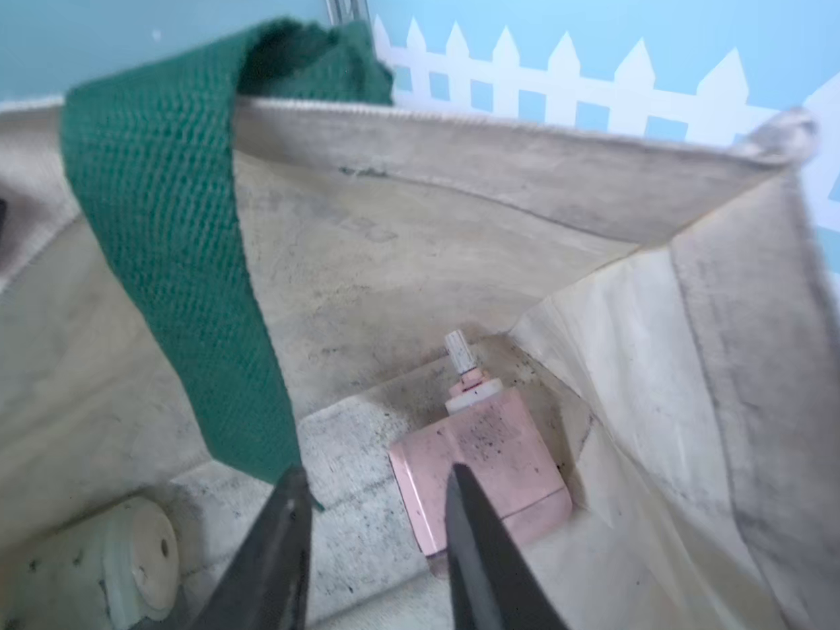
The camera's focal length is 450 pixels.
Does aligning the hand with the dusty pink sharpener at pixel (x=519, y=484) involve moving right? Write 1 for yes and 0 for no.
1
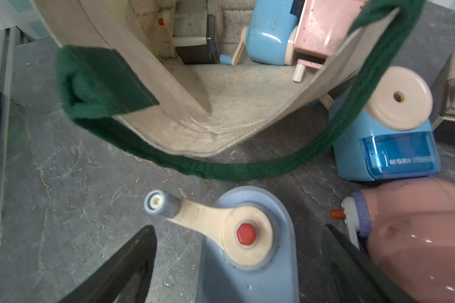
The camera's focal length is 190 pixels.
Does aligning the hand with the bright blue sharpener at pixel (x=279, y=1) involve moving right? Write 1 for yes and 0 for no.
1
